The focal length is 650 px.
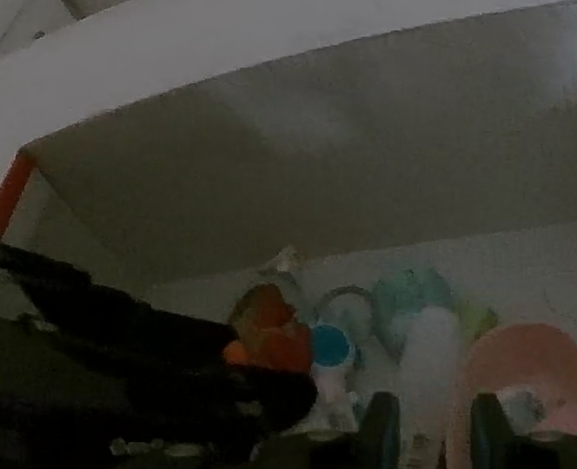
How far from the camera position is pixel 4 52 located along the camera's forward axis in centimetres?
103.0

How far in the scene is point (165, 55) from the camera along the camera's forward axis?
0.444 m

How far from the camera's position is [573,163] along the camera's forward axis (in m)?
0.212

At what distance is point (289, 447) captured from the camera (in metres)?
0.089

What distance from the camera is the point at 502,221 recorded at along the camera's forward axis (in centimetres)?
23.7

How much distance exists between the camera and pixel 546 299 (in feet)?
0.703

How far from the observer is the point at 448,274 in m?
0.238

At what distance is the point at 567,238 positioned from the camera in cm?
22.5
